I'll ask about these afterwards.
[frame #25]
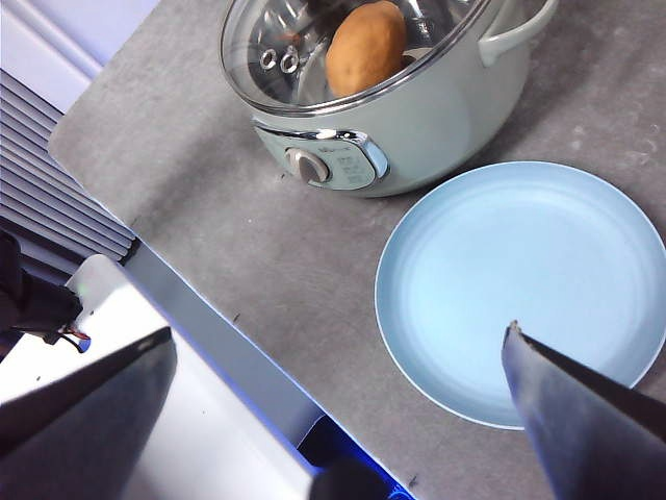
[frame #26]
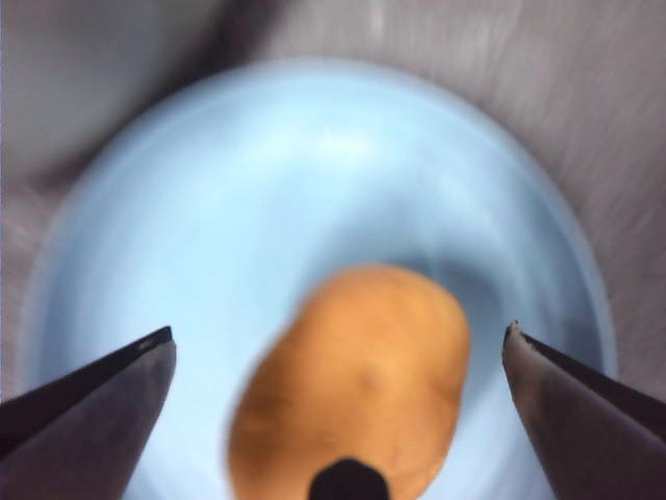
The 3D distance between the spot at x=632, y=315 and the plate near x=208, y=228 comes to 16 cm.
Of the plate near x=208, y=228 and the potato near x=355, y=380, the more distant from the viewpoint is the plate.
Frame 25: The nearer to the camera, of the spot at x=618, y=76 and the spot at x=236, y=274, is the spot at x=618, y=76.
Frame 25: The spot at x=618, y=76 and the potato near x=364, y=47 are 21 cm apart.
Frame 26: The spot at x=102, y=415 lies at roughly 8 cm from the camera.
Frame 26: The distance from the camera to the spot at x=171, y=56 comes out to 17 cm.
